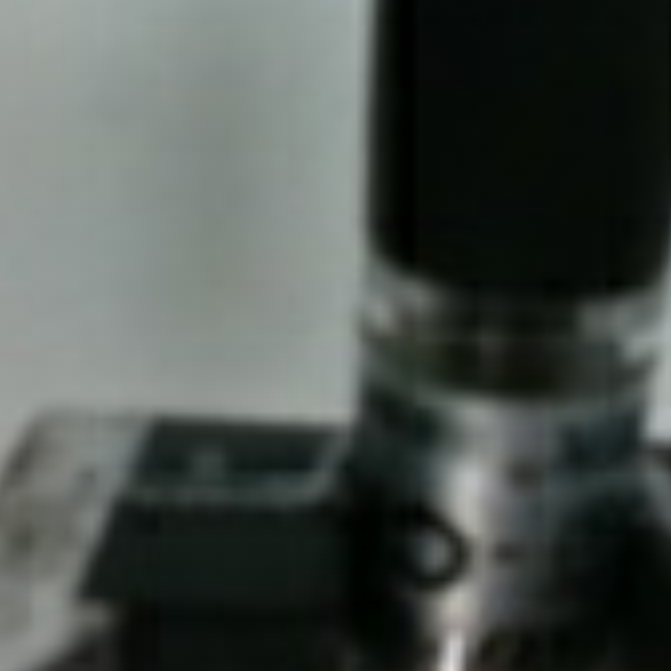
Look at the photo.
### Distance of pixel (219, 203) from camera < 200 mm?
yep

### Distance of pixel (171, 131) from camera < 70 mm?
nope

### Distance of pixel (339, 99) from camera < 300 mm?
yep

